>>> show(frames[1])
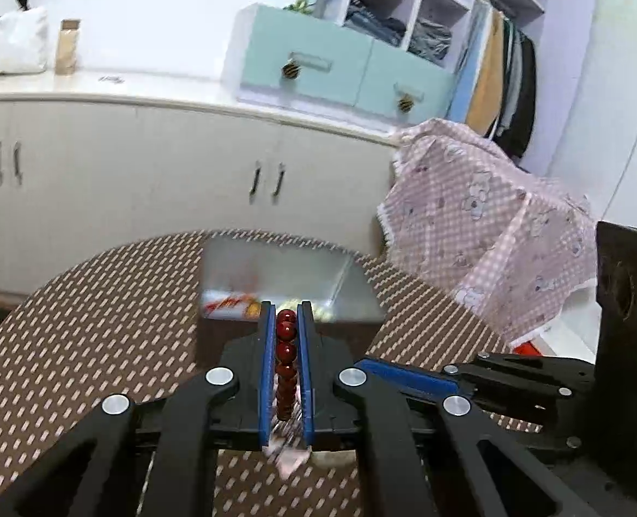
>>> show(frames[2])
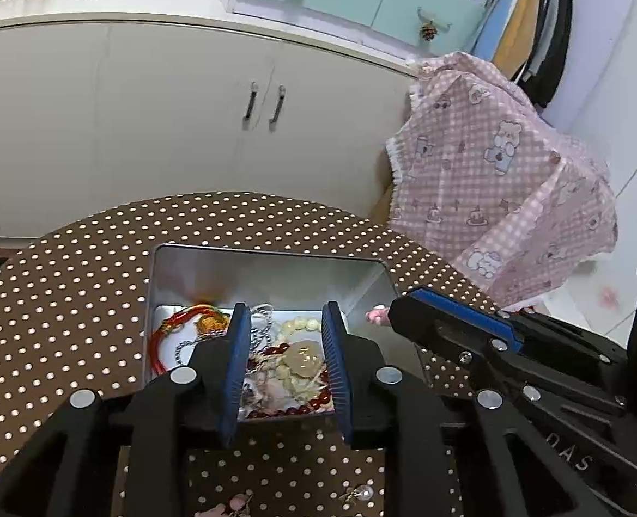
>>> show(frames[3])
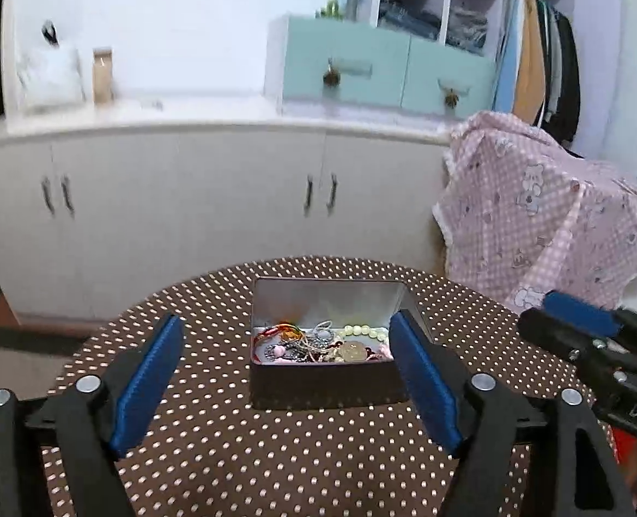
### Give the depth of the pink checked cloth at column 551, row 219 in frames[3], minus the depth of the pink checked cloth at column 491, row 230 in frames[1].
-4.1 inches

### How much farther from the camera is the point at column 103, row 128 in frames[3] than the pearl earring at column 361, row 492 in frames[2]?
19.3 inches

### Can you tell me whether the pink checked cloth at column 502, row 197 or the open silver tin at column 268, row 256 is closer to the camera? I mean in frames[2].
the open silver tin

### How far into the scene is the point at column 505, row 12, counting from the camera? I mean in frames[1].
approx. 41.1 inches

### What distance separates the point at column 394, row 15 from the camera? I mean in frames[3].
approx. 30.0 inches

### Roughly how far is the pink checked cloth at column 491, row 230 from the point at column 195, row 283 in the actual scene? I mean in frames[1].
approx. 28.4 inches

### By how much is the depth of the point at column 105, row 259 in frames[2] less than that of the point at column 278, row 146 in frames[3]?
23.6 inches

